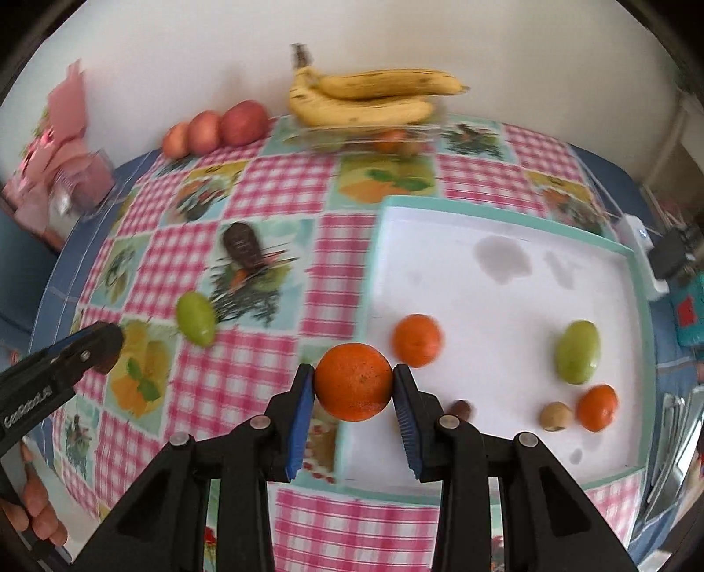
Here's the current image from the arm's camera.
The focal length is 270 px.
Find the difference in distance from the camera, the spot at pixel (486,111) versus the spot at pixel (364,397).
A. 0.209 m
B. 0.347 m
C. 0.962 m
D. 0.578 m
A.
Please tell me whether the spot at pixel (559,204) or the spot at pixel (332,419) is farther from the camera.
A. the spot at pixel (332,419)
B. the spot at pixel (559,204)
B.
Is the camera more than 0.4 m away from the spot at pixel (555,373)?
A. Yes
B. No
B.
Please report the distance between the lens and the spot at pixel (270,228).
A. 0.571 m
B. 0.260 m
B.
